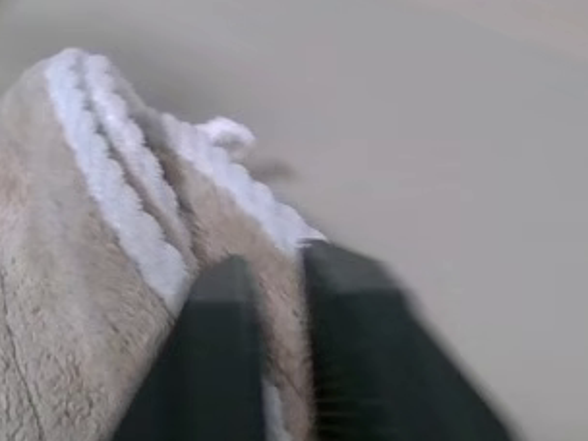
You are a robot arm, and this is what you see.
the surface at (88, 140) camera depth: 16.1 centimeters
the surface at (182, 258) camera range: 13.4 centimeters
depth of the surface at (200, 231): 14.2 centimeters
camera distance the surface at (151, 144) minus the surface at (322, 378): 9.1 centimeters
